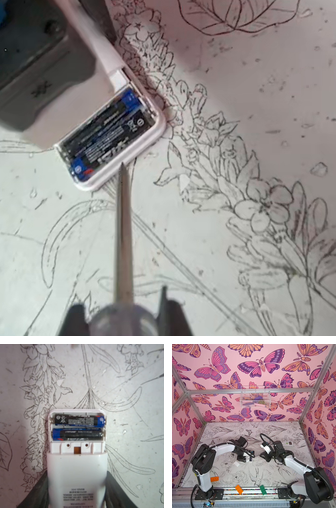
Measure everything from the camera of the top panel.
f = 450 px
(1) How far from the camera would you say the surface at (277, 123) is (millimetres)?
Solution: 207 mm from the camera.
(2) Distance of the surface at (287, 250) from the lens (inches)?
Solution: The camera is 7.7 in from the surface at (287, 250).
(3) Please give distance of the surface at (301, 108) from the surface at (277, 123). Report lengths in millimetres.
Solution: roughly 12 mm
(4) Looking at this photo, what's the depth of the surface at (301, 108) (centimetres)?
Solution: Roughly 20.6 cm from the viewpoint.
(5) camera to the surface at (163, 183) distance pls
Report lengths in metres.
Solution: About 0.215 m.
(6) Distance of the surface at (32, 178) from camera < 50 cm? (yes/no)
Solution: yes
